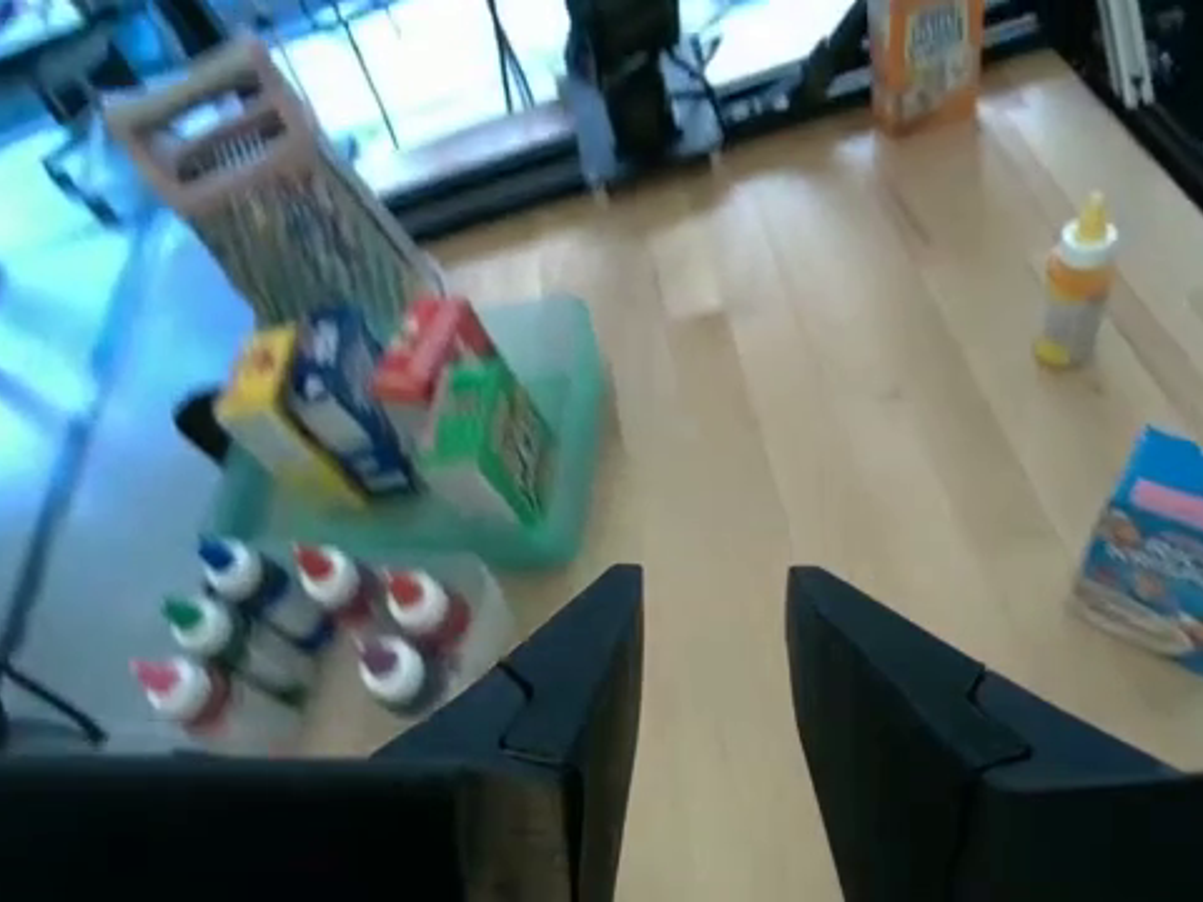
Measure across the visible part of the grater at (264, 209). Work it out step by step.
True span: about 11.1 cm
Edges: (210, 252), (335, 155)
Span in the image = sqrt((335 - 210)^2 + (252 - 155)^2) = 158 px
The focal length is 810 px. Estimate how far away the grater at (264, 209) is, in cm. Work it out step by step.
Depth = focal length * true span / span in the image = 810 * 11.1 / 158 = 56.9 cm
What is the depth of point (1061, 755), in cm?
5.9
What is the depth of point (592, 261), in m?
0.683
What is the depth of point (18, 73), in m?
2.893
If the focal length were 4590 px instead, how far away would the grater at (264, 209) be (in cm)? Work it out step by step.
Depth = focal length * true span / span in the image = 4590 * 11.1 / 158 = 322.5 cm
